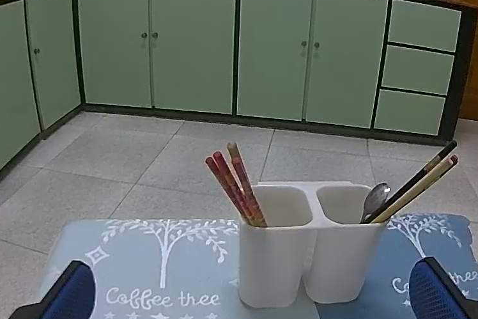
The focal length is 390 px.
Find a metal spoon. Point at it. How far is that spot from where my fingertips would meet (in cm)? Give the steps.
Where the fingertips would meet: at (251, 251), depth ≈ 13.1 cm
Metal spoon: at (374, 200), depth ≈ 40.4 cm
Forward = object depth - fingertip depth = 40.4 - 13.1 = 27.3 cm
Right of the fingertips ≈ 13.1 cm
Down from the fingertips ≈ 2.0 cm
Distance = √(forward² + right² + down²) = √(27.3² + 13.1² + 2.0²) = 30.3 cm
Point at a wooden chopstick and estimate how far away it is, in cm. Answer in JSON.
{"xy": [445, 165], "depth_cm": 30.9}
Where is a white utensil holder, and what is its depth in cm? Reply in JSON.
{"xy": [314, 238], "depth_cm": 36.5}
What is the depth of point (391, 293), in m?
0.430
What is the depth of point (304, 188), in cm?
40.9
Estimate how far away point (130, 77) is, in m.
2.086
